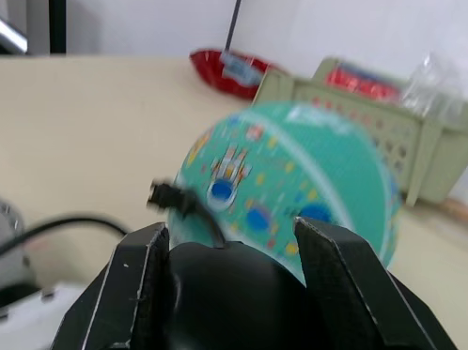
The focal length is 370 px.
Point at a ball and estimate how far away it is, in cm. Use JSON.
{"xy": [275, 163], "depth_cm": 21.6}
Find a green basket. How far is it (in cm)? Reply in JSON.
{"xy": [428, 152], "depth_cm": 44.4}
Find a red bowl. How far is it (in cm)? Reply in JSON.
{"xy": [207, 62], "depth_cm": 77.1}
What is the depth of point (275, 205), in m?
0.212
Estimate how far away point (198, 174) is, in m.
0.241
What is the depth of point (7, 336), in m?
0.147
